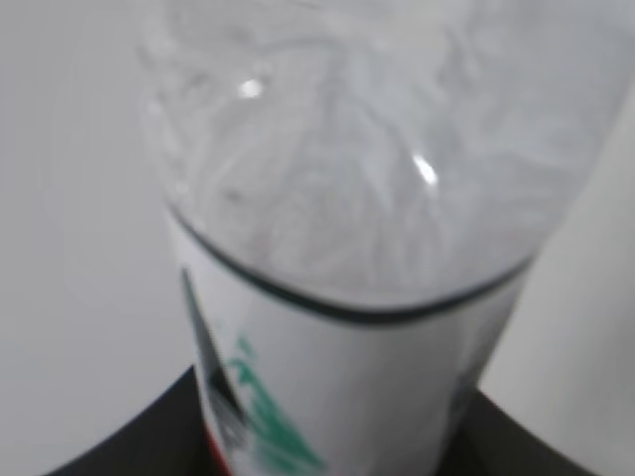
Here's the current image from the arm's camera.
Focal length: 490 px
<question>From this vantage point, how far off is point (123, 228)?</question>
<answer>0.340 metres</answer>
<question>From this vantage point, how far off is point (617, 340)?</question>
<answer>0.217 metres</answer>
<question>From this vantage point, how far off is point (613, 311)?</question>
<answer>0.221 metres</answer>
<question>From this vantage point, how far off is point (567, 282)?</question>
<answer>0.252 metres</answer>
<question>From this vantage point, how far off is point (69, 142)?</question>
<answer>0.347 metres</answer>
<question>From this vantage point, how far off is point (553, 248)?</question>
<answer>0.265 metres</answer>
